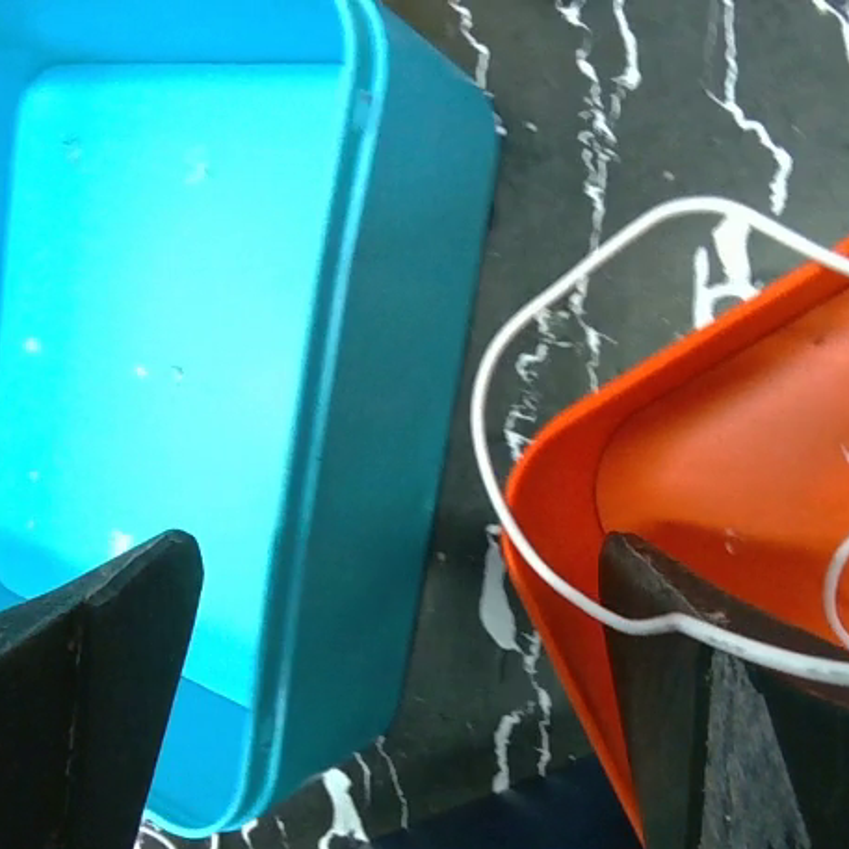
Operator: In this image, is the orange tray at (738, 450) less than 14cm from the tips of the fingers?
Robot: Yes
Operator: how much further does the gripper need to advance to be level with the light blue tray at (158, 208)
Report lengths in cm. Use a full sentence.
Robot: For the fingertips to be even with the light blue tray at (158, 208), the arm must advance 13.5cm.
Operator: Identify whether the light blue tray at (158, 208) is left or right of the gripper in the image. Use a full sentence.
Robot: The light blue tray at (158, 208) is positioned to the gripper's left.
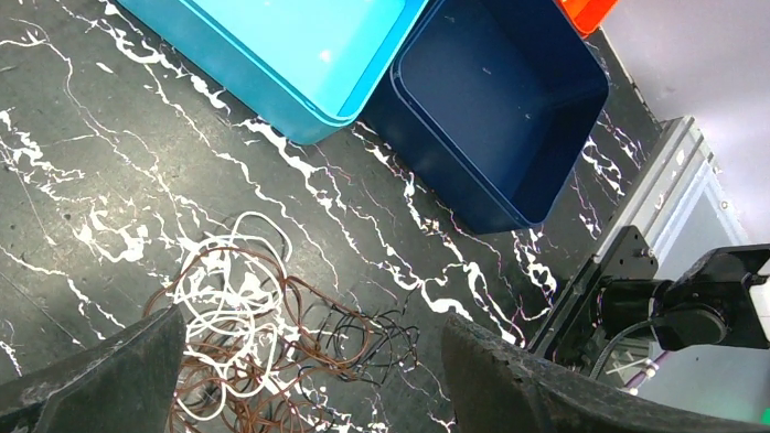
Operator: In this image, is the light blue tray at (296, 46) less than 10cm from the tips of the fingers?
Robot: No
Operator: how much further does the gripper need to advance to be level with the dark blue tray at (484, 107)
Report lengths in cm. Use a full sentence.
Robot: For the fingertips to be even with the dark blue tray at (484, 107), the arm must advance 31.0cm.
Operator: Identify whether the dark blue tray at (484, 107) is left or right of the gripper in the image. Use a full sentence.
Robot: The dark blue tray at (484, 107) is positioned to the gripper's right.
